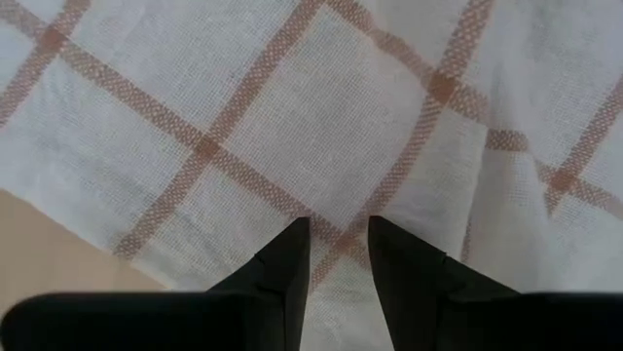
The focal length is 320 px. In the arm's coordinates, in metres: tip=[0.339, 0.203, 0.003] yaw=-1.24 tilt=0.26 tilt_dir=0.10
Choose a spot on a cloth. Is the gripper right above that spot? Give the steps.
Cloth: pixel (340, 239)
Going straight down, the gripper lands at: (342, 232)
Error right in the picture ≈ -0.001 m
Error up in the picture ≈ -0.002 m
Picture right, in the arm's axes = (cos(yaw), sin(yaw)) = (cos(-1.24), sin(-1.24)) = (0.325, -0.946)
Picture up, in the arm's axes = (-sin(yaw), cos(yaw)) = (0.946, 0.325)
Move = error right * picture right + error up * picture up = -0.001 * (0.325, -0.946) + (-0.002) * (0.946, 0.325) = (-0.002, 0.000) m
Goal = tip + move = (0.339, 0.203) + (-0.002, 0.000) = (0.337, 0.203) m
Distance to move = sqrt((-0.002)^2 + 0.000^2) = 0.002 m
Lined up (within 0.02 m)? 0.002 < 0.02, so yes
